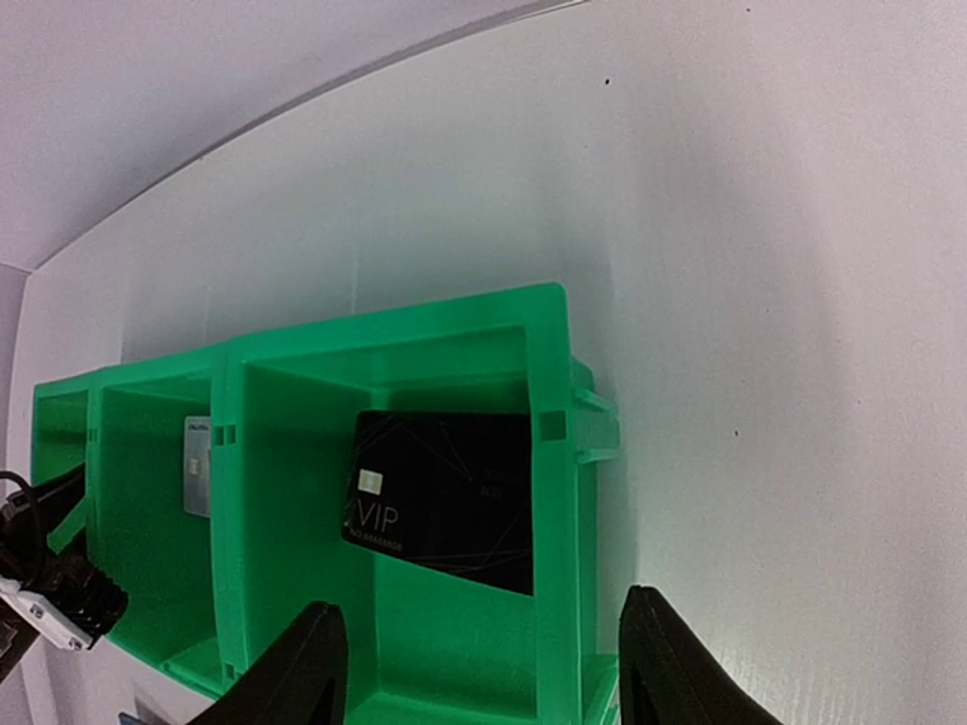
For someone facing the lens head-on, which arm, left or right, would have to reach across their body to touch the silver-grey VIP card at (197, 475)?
Left.

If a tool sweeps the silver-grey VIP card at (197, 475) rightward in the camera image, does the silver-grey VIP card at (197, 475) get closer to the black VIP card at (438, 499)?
Yes.

